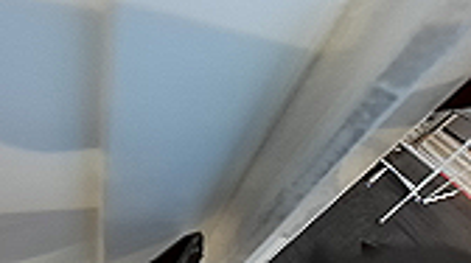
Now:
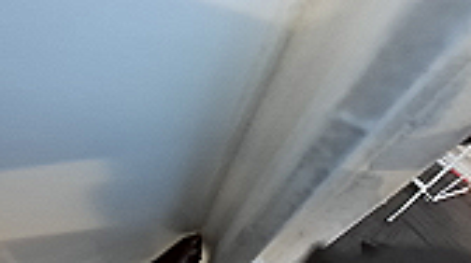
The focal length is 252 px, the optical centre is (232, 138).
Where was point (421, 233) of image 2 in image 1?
[412, 234]
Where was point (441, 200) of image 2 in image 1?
[431, 202]
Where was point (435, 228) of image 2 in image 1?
[426, 229]
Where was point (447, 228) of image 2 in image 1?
[436, 229]
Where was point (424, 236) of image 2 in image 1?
[415, 237]
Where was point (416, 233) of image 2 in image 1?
[407, 234]
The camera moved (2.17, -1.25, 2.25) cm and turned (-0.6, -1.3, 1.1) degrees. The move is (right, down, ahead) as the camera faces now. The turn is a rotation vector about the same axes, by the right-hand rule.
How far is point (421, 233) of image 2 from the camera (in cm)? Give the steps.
In image 1: (412, 234)
Lens distortion: small
Without the rotation = (412, 234) rotated by (0.6, 1.3, -1.1) degrees = (422, 229)
Shift in y = 229 - 233 = -4 px, too small to triangulate
Depth: about 149.7 cm
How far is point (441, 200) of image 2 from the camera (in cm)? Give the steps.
In image 1: (431, 202)
Lens distortion: small
Without the rotation = (431, 202) rotated by (0.6, 1.3, -1.1) degrees = (441, 196)
Shift in y = 196 - 200 = -4 px, too small to triangulate
Depth: about 179.5 cm
